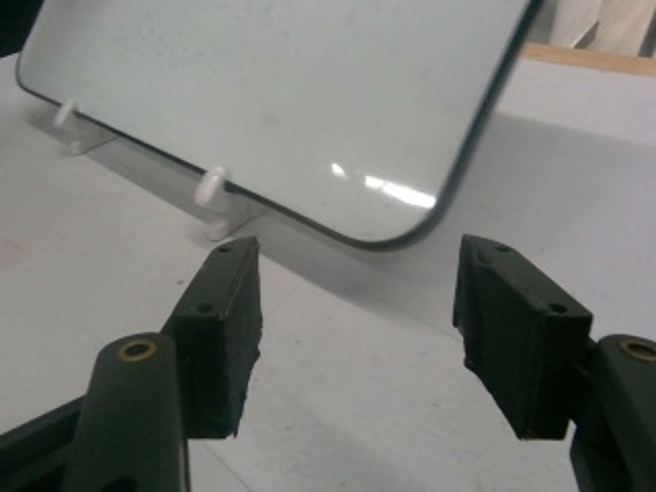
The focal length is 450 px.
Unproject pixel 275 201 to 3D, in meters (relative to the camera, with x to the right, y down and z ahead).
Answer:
(-0.025, -0.021, 0.209)

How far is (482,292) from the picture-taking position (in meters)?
0.09

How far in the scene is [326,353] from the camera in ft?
0.59

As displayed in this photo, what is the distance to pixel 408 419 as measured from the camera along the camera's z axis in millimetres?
158

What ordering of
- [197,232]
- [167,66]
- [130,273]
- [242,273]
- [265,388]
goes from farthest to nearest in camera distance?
[167,66] → [197,232] → [130,273] → [265,388] → [242,273]

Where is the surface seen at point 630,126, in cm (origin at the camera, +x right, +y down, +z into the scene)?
(19.7, -7.8, 29.2)

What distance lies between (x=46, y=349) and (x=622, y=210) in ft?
0.94

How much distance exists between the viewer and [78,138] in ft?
1.07

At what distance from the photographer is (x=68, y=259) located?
240 mm

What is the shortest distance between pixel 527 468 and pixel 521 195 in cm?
15.0

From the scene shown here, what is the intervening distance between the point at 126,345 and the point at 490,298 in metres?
0.07

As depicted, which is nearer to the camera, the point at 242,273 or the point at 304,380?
the point at 242,273

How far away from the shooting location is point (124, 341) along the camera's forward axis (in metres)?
0.07

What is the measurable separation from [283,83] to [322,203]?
7.0 cm

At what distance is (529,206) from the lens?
240 millimetres

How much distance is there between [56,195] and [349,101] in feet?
0.70

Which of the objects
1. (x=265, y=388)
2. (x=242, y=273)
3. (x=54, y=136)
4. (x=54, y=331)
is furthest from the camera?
(x=54, y=136)

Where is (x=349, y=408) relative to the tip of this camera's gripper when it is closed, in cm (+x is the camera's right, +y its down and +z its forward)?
(0.1, 5.1, 5.0)

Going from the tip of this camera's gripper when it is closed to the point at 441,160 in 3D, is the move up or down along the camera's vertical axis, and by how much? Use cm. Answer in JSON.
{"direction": "up", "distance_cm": 4.2}

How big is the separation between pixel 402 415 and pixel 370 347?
0.101 ft

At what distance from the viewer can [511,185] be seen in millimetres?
255

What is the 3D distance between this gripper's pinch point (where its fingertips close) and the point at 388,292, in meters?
0.09

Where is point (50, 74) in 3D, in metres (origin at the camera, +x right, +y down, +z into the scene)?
(-0.218, -0.134, 0.342)

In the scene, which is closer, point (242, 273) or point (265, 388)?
point (242, 273)

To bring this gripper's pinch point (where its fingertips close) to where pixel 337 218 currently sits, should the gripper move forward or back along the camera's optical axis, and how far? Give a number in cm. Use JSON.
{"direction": "forward", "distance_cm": 7.9}

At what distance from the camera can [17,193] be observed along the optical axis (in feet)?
0.97

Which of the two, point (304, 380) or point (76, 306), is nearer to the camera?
point (304, 380)
